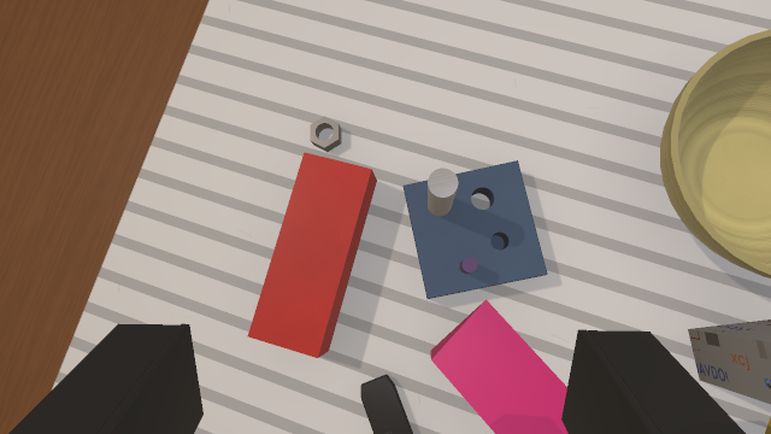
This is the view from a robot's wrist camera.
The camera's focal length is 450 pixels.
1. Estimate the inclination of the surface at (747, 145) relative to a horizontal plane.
0°
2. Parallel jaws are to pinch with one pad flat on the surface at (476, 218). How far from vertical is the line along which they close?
0°
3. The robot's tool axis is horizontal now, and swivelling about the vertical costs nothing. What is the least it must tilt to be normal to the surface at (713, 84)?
31°
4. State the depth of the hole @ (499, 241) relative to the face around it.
1.4 cm
